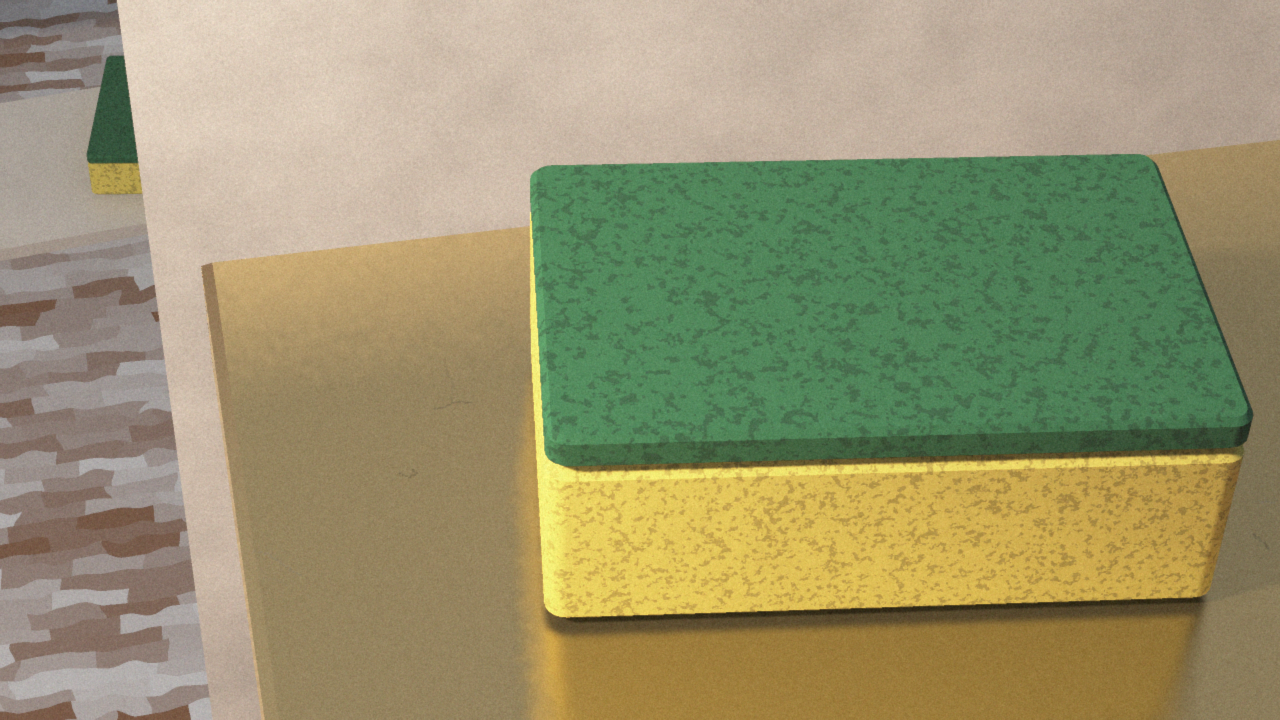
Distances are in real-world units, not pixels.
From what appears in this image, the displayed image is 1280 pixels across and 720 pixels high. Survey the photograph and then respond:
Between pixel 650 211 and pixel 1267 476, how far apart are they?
0.355 feet

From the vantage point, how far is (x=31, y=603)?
1228mm

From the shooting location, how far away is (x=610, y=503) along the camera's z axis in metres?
0.348

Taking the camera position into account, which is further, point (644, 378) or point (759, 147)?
point (759, 147)

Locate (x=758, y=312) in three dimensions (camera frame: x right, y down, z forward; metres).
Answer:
(0.018, -0.007, 0.361)

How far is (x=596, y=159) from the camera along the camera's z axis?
64.1 cm

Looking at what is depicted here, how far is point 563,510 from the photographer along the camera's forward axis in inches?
13.71

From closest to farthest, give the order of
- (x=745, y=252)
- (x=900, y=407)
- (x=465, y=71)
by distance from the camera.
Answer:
(x=900, y=407), (x=745, y=252), (x=465, y=71)

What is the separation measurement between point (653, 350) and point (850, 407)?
30 millimetres

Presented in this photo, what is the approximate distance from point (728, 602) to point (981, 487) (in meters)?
0.042

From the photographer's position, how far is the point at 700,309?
362 millimetres

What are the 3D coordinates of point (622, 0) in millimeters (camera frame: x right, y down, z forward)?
(-4, -90, 611)

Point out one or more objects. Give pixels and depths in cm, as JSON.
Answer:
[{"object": "sponge", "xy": [874, 385], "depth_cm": 35.0}]

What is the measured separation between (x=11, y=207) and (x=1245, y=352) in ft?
3.789

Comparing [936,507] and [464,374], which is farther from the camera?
[464,374]

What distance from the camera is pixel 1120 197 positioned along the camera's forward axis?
38.6cm

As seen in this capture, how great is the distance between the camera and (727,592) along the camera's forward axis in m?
0.361

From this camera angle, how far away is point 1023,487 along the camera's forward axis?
351 millimetres
